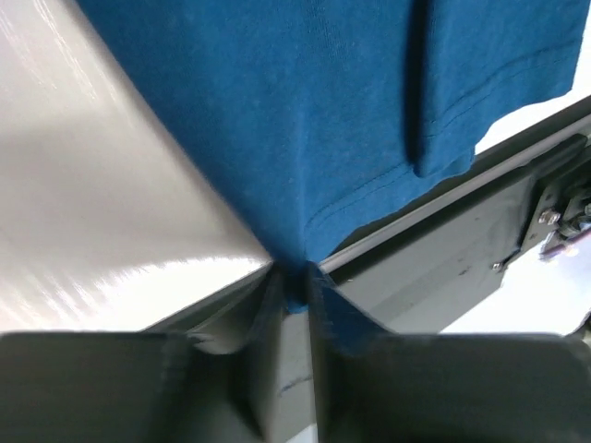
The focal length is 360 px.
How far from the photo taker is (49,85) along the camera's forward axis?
0.09m

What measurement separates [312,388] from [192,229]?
0.15 metres

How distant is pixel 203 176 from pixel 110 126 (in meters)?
0.03

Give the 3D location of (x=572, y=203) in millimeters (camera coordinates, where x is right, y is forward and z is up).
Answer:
(226, 283, 19)

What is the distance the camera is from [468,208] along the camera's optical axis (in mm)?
227

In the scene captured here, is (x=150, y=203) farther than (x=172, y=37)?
Yes

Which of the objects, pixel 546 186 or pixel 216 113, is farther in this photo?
pixel 546 186

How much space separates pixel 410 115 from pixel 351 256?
3.16 inches

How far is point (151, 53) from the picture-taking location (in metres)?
0.09

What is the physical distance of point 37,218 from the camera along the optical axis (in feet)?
0.33

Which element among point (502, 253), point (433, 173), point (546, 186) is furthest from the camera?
point (502, 253)

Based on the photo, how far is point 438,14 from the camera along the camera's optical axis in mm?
125

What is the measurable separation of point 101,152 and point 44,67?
0.076 feet

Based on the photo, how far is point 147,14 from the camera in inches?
3.37

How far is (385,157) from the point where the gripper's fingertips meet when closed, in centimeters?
6.3

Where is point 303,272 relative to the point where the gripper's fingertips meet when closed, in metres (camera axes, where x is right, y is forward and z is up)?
(0.008, 0.008, -0.002)

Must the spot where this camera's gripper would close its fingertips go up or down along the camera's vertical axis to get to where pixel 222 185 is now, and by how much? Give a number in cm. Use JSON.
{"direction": "up", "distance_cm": 3.2}

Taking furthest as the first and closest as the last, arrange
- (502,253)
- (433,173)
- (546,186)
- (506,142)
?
(502,253) > (546,186) > (506,142) > (433,173)

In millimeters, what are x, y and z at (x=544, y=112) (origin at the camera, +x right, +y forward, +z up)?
(153, 213, 69)

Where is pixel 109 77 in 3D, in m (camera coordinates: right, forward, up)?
(-0.045, 0.091, 0.038)

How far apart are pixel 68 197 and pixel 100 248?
20mm

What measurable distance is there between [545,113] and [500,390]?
24.4 cm

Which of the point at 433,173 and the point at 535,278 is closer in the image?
the point at 433,173

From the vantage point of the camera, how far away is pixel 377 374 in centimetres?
3.5

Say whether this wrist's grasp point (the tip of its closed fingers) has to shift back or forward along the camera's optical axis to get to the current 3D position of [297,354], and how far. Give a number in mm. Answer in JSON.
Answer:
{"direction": "forward", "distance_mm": 56}

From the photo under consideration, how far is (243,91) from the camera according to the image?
0.11 m

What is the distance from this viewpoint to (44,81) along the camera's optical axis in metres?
0.09
